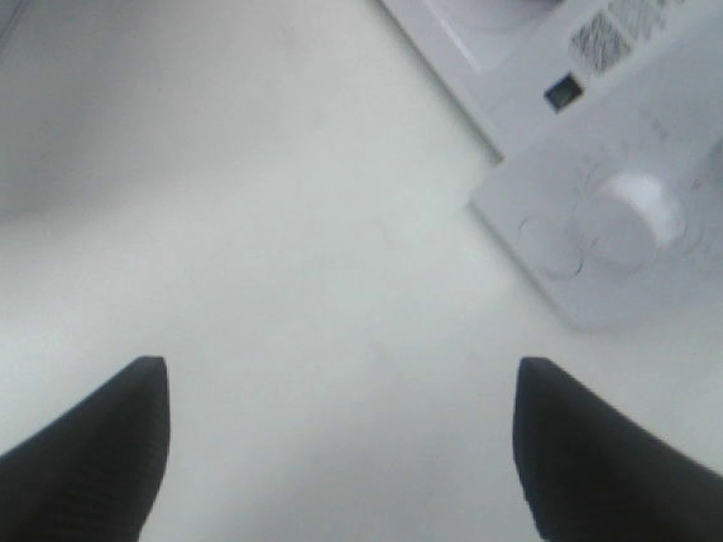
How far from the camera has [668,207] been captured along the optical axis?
23.8cm

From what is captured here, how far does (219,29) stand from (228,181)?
89 millimetres

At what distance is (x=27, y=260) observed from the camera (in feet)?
0.93

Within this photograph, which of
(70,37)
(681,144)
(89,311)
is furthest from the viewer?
(70,37)

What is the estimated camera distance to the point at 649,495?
0.259ft

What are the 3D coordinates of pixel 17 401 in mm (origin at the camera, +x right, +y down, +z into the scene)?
(-146, 55, 270)

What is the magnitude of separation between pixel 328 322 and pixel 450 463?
9.2 cm

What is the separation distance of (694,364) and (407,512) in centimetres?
19.6

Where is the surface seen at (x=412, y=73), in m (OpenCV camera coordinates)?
(0.030, -0.117, 0.369)

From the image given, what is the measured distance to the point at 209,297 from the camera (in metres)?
0.30

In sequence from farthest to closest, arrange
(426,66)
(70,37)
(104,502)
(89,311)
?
(426,66)
(70,37)
(89,311)
(104,502)

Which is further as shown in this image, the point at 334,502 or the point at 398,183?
the point at 398,183

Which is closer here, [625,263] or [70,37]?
[625,263]

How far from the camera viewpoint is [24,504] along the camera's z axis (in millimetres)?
70

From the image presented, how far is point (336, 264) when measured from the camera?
327 mm

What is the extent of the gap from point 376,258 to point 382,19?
14.7 cm

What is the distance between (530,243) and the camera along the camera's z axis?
32.2 cm

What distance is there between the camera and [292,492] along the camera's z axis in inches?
11.63

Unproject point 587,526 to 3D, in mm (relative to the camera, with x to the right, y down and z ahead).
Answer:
(33, 37, 96)

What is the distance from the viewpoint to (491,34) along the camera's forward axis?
334 mm

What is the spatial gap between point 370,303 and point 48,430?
24.7 cm

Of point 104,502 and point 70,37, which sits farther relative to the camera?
point 70,37

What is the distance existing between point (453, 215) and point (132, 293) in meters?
0.17
